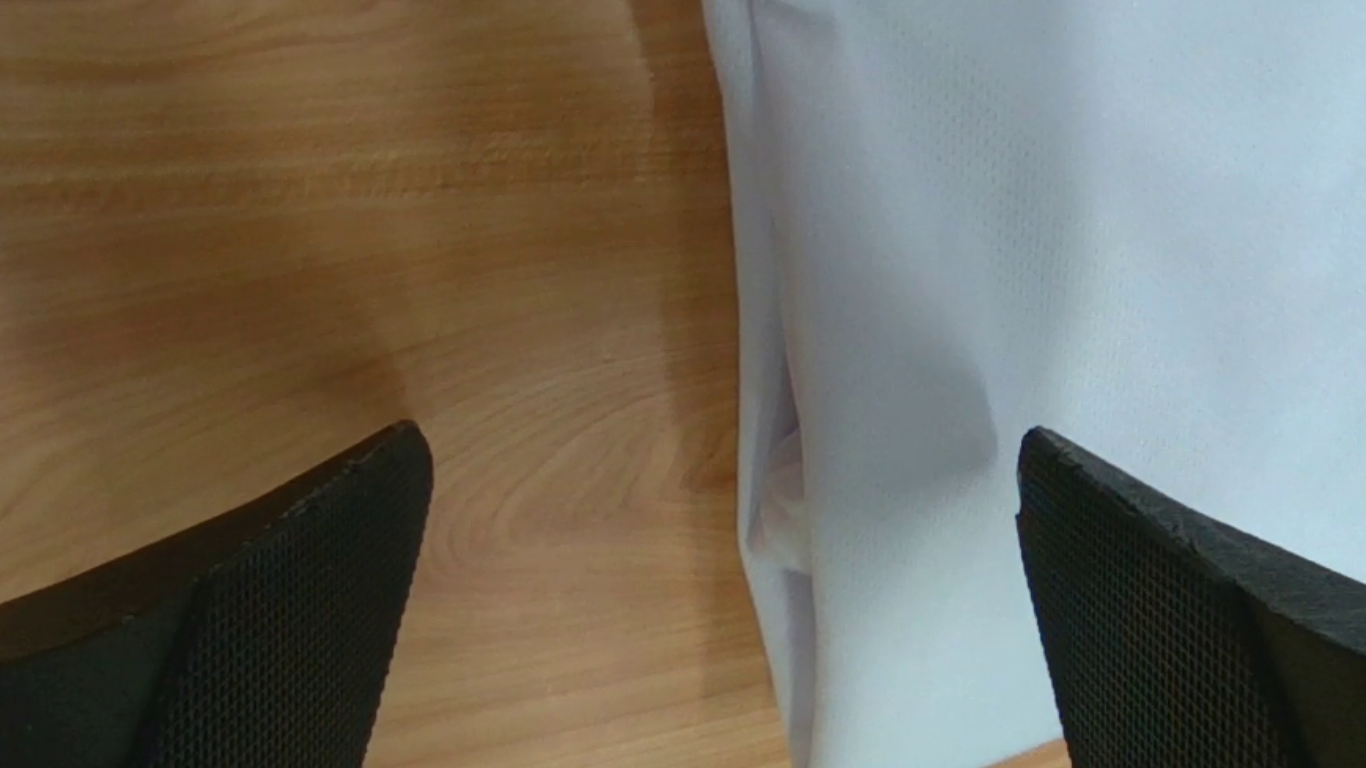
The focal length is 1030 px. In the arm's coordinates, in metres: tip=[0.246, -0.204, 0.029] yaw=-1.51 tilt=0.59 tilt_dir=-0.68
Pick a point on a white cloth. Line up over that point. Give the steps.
White cloth: at (1218, 27)
Spot straight below the gripper: (661, 373)
Offset right in the picture ≈ 0.084 m
Offset up in the picture ≈ 0.054 m
Picture right, in the arm's axes = (cos(yaw), sin(yaw)) = (cos(-1.51), sin(-1.51)) = (0.061, -0.998)
Picture up, in the arm's axes = (-sin(yaw), cos(yaw)) = (0.998, 0.061)
Move = offset right × picture right + offset up × picture up = 0.084 × (0.061, -0.998) + 0.054 × (0.998, 0.061) = (0.059, -0.081) m
Target = tip + move = (0.246, -0.204) + (0.059, -0.081) = (0.305, -0.285) m
Length of the move = √(0.059² + (-0.081)²) = 0.100 m
Already lined up (within 0.02 m)? 0.100 ≥ 0.02, so no
